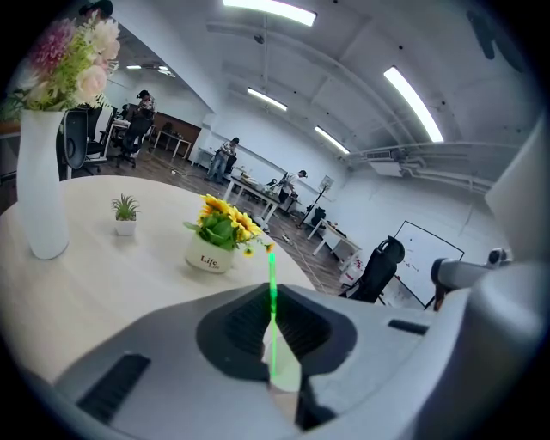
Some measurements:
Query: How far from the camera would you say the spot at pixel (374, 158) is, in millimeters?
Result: 2635mm from the camera.
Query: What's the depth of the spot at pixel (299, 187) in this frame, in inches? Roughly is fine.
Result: Roughly 182in from the viewpoint.
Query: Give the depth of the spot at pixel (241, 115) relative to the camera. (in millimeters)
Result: 3750mm, roughly.
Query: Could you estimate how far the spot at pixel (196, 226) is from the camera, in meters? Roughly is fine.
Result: Maybe 0.27m.
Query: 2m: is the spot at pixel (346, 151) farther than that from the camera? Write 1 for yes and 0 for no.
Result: 1
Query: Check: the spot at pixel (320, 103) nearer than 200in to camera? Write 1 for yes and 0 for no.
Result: 1
